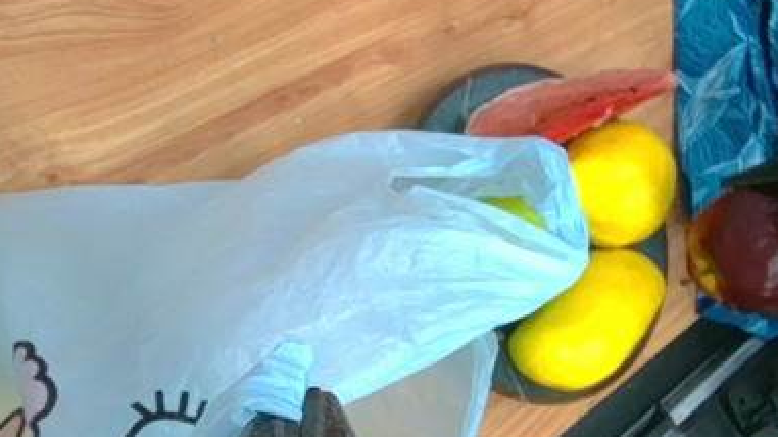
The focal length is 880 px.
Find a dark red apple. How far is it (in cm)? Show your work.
Position in the image: (768, 235)
Edges: (760, 187), (776, 311)
Apparent size = sqrt((776 - 760)^2 + (311 - 187)^2) = 125 px
Actual size: about 6.8 cm
Distance from the camera = focal length * actual size / apparent size = 880 * 6.8 / 125 = 47.9 cm
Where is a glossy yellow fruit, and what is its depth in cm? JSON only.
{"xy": [574, 342], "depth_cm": 50.2}
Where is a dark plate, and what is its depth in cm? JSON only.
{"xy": [497, 80], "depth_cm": 54.3}
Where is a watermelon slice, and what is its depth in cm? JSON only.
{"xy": [550, 107], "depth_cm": 52.4}
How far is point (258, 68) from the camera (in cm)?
50.0
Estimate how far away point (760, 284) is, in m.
0.479
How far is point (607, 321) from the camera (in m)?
0.510
